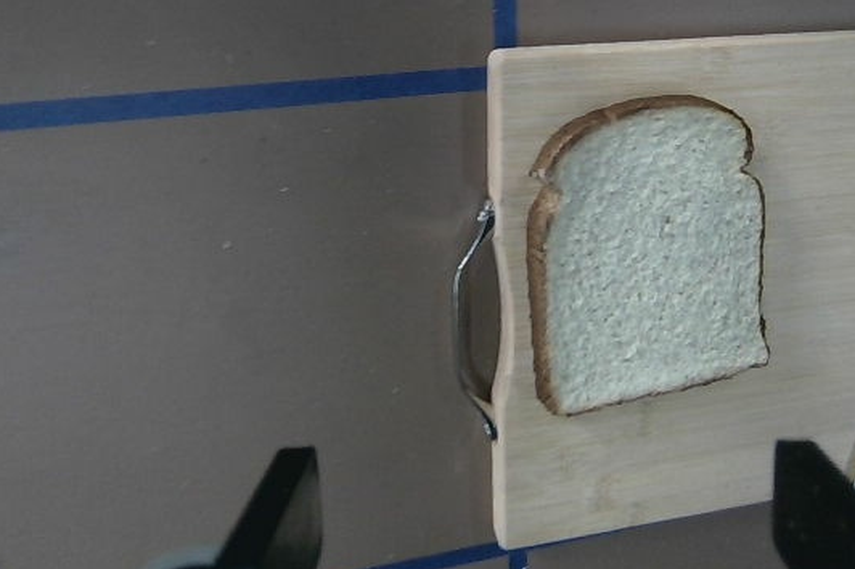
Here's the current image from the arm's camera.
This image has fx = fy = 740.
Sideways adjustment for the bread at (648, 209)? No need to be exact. 2 inches to the right.
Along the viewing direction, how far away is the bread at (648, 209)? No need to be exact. ~12 inches.
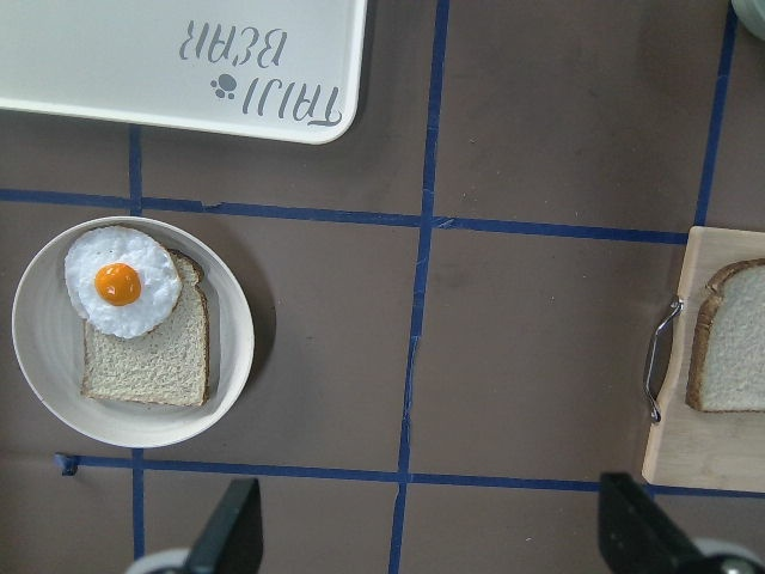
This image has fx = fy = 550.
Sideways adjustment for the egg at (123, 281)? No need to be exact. 9 inches to the left.
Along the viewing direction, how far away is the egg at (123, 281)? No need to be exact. ~17 inches.
